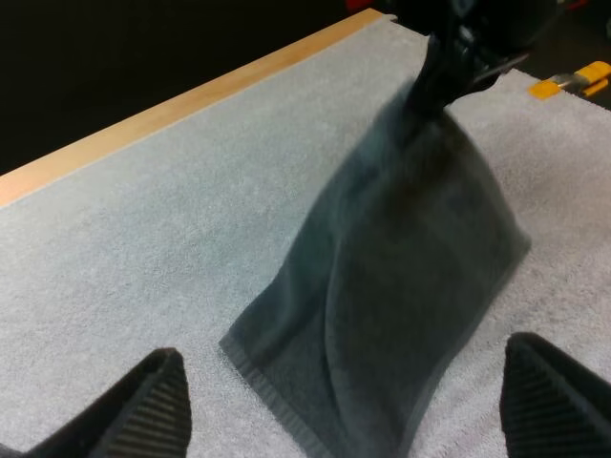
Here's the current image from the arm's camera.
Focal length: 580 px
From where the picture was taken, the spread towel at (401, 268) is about 0.50 m away.
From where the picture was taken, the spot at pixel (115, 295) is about 0.53 m away.
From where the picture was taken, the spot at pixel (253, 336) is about 0.49 m away.
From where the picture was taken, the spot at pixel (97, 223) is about 0.59 m away.
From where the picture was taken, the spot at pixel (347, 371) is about 0.46 m away.
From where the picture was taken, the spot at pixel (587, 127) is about 0.64 m away.
